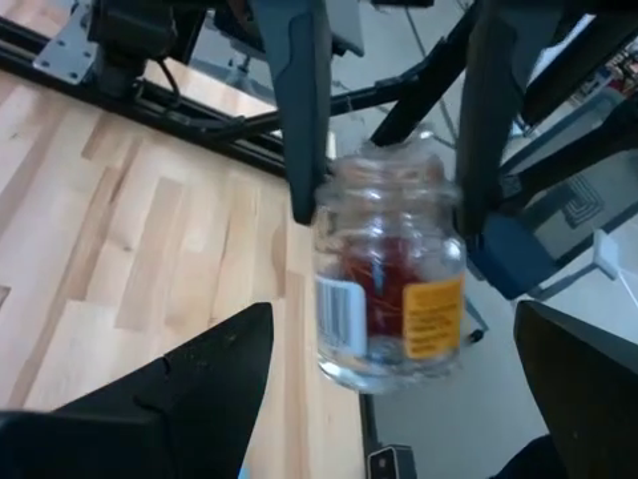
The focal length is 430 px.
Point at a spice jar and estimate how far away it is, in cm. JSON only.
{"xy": [390, 248], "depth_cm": 10.3}
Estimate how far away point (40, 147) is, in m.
0.475
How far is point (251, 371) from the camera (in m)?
0.090
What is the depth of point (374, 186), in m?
0.106
